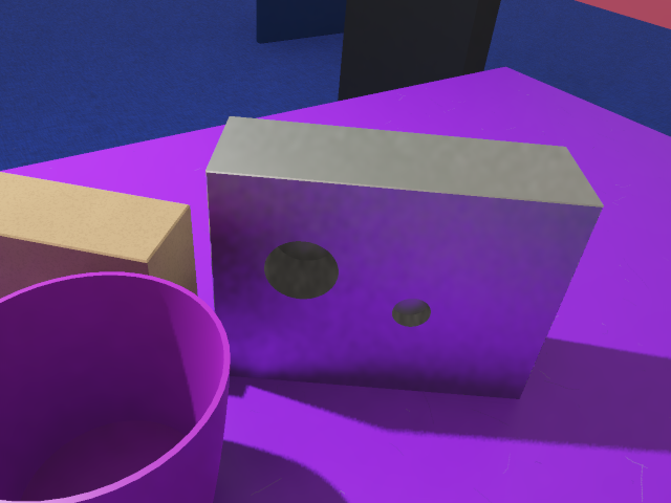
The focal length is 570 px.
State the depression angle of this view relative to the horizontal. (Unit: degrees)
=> Approx. 37 degrees.
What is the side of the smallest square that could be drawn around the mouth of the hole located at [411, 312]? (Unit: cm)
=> Approx. 1.8 centimeters.
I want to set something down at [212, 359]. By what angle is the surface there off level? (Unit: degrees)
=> Approx. 85 degrees.
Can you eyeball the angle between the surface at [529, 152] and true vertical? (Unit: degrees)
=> Approx. 90 degrees.
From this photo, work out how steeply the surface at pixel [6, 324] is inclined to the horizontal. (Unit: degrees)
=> Approx. 86 degrees.
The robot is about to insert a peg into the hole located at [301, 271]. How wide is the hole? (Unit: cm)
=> Approx. 3.2 centimeters.
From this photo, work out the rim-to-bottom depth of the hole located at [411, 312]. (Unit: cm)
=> Approx. 0.8 centimeters.
